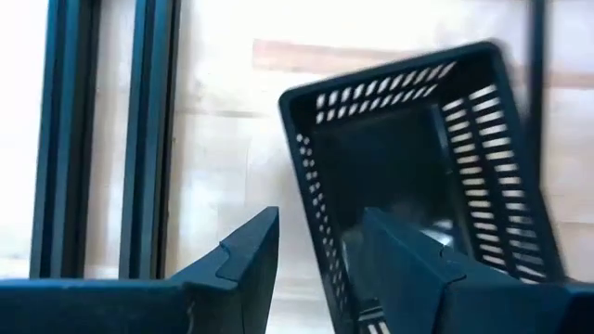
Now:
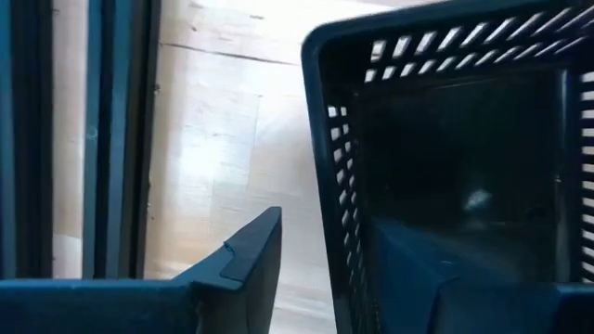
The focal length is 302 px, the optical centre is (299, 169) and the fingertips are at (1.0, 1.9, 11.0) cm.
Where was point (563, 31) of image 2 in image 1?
[429, 80]
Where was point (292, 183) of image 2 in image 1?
[277, 199]
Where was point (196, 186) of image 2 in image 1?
[205, 209]
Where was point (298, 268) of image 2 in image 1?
[286, 263]
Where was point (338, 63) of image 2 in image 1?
[300, 110]
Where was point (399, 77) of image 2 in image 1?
[337, 117]
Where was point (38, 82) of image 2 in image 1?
[83, 145]
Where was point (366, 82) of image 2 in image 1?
[318, 122]
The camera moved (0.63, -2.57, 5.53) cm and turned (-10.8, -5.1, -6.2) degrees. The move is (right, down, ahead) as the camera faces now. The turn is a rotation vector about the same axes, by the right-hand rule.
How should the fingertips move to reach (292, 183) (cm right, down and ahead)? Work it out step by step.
Same point in image 1: (277, 199)
Lens distortion: small
Corrected for the turn = (277, 199) rotated by (10.8, 5.1, 6.2) degrees = (304, 141)
Parallax in y = 141 - 183 = -42 px
Pixels from centre = 141 - 169 = -28 px
Depth = (focal length · move down - pixels from centre · move ahead) / parallax = (302 · (-2.57) - (-28) · 5.53) / (-42) = (-776.14 - (-154.84)) / (-42) = -621.3 / (-42) = 14.8 cm
Right of the camera = (x - centre x) · depth / focal length = (292 - 299) · 14.8 / 302 = -0.3 cm
Down from the camera = (y - centre y) · depth / focal length = (183 - 169) · 14.8 / 302 = 0.7 cm
From the fingertips = (right, down, depth) - fingertips = (-0.3, 0.7, 14.8) - (1.0, 1.9, 11.0) = (-1.3, -1.2, 3.8) cm
Between the fingers? no
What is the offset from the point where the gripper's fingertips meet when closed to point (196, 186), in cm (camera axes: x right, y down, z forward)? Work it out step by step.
Same point in image 1: (205, 209)
Lens distortion: small
Corrected for the turn = (205, 209) rotated by (10.8, 5.1, 6.2) degrees = (234, 143)
Parallax in y = 143 - 186 = -43 px
Pixels from centre = 143 - 169 = -26 px
Depth = (focal length · move down - pixels from centre · move ahead) / parallax = (302 · (-2.57) - (-26) · 5.53) / (-43) = (-776.14 - (-143.78)) / (-43) = -632.36 / (-43) = 14.7 cm
Right of the camera = (x - centre x) · depth / focal length = (196 - 299) · 14.7 / 302 = -5.0 cm
Down from the camera = (y - centre y) · depth / focal length = (186 - 169) · 14.7 / 302 = 0.8 cm
From the fingertips = (right, down, depth) - fingertips = (-5.0, 0.8, 14.7) - (1.0, 1.9, 11.0) = (-6.0, -1.1, 3.7) cm
Between the fingers? no
